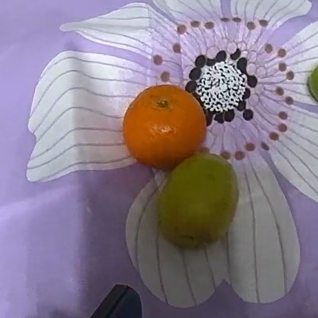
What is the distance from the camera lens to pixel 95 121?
179 millimetres

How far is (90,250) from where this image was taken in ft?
0.452

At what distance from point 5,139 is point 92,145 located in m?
0.058

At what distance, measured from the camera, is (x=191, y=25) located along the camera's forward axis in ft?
0.700

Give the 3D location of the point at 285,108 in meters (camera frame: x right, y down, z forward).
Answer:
(0.079, -0.033, 0.217)

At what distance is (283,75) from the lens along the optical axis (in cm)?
22.4

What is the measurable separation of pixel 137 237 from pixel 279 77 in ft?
0.467

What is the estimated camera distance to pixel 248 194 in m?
0.181

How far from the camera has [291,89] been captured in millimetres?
223

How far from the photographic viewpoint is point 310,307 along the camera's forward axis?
142 millimetres

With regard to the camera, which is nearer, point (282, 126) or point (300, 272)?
point (300, 272)

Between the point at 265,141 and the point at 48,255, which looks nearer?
the point at 48,255

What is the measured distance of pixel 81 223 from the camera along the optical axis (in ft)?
0.469

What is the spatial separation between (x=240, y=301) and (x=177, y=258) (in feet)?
0.109

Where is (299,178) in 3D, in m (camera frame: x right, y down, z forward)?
(0.076, 0.011, 0.187)

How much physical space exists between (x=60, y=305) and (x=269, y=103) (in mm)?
166

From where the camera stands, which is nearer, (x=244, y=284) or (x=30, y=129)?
(x=244, y=284)
